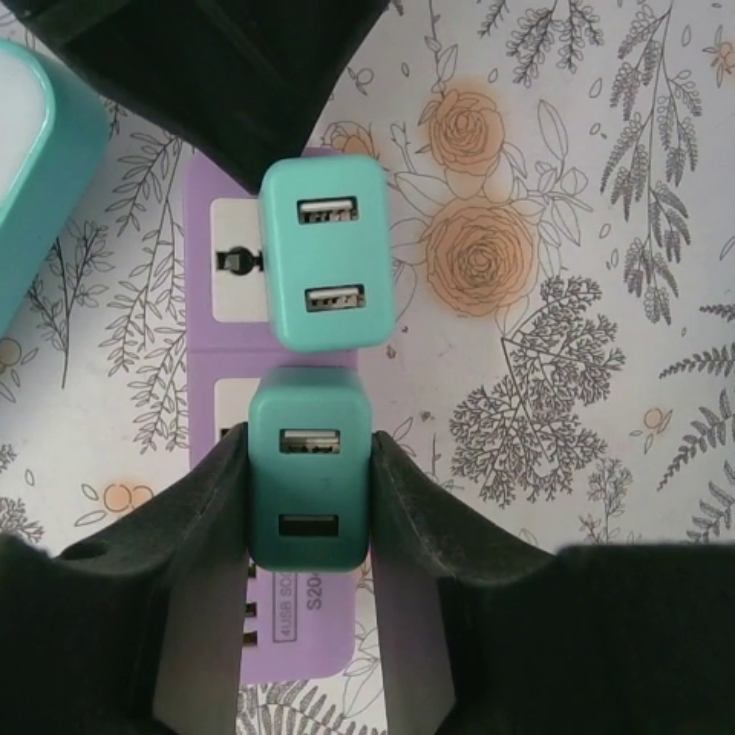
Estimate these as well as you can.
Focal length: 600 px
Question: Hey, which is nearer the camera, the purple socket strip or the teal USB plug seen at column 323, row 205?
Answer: the teal USB plug

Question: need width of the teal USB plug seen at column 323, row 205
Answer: 1.0 in

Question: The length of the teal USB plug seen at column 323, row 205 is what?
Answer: 1.5 in

